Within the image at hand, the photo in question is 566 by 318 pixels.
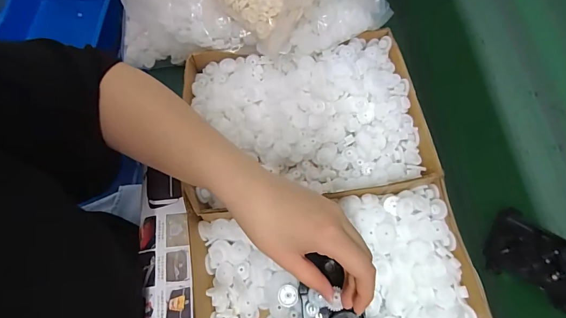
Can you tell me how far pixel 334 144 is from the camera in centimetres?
42.6

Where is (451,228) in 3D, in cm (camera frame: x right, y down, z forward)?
(17.3, 7.1, 36.7)

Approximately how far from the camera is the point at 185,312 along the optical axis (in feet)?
1.230

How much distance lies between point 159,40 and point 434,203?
1.273 ft

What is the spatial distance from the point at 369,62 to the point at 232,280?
0.296 metres

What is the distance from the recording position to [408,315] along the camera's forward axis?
35.3cm

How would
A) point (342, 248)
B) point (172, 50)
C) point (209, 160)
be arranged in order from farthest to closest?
point (172, 50) → point (209, 160) → point (342, 248)

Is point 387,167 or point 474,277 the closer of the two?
point 474,277

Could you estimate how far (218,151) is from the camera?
0.331 meters

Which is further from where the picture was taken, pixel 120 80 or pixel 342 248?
pixel 120 80

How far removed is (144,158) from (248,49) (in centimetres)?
18.3

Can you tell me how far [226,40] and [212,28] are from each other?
2.2 centimetres

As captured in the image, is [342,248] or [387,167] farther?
[387,167]

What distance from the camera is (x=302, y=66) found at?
42.3 centimetres

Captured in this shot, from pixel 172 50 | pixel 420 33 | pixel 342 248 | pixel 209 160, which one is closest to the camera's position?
pixel 342 248

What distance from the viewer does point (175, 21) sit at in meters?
0.436

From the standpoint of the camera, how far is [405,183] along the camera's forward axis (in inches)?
14.81

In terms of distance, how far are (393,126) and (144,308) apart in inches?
13.14

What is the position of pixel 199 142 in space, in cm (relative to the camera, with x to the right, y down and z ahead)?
(-7.9, -1.6, 33.5)

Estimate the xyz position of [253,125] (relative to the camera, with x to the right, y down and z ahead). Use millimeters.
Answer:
(-35, -39, 414)

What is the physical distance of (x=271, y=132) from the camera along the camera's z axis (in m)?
0.419

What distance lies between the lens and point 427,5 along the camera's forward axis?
1.871 ft

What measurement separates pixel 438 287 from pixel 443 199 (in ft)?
0.292
